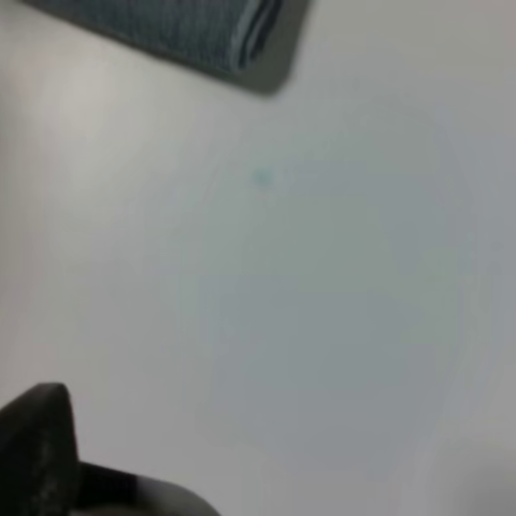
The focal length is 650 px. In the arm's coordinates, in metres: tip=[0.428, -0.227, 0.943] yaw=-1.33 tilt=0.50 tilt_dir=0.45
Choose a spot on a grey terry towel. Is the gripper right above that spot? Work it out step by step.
Grey terry towel: pixel (219, 34)
Where the gripper would land: (336, 356)
Error right in the image ≈ -0.054 m
Error up in the image ≈ 0.151 m
Image right, in the arm's axes = (cos(yaw), sin(yaw)) = (cos(-1.33), sin(-1.33)) = (0.238, -0.971)
Image up, in the arm's axes = (-sin(yaw), cos(yaw)) = (0.971, 0.238)
Move = error right × image right + error up × image up = -0.054 × (0.238, -0.971) + 0.151 × (0.971, 0.238) = (0.134, 0.088) m
Goal = tip + move = (0.428, -0.227) + (0.134, 0.088) = (0.562, -0.139) m
Distance to move = √(0.134² + 0.088²) = 0.160 m
Lined up (within 0.02 m)? 0.160 ≥ 0.02, so no
